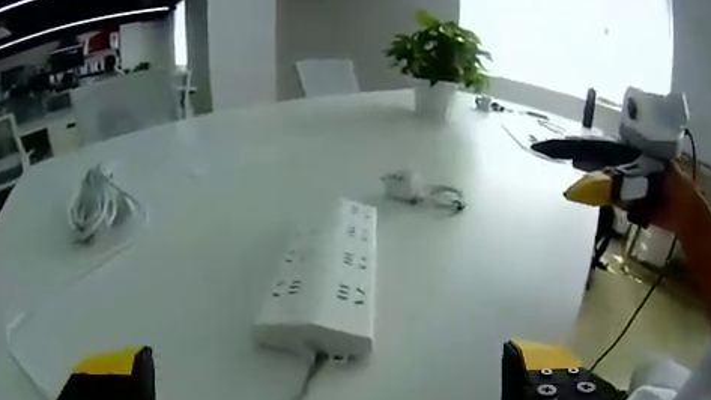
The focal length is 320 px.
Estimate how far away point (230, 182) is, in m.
0.518
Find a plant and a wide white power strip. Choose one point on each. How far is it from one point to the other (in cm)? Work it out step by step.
Plant: at (438, 53), depth ≈ 88.5 cm
Wide white power strip: at (317, 307), depth ≈ 22.9 cm
Gap across the image ≈ 66.5 cm
Depth gap = 88.5 - 22.9 = 65.6 cm
Straight-line distance = sqrt(gap across the image^2 + depth gap^2) = sqrt(66.5^2 + 65.6^2) = 93.4 cm
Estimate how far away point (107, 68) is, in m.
3.759
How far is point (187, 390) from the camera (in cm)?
18.8
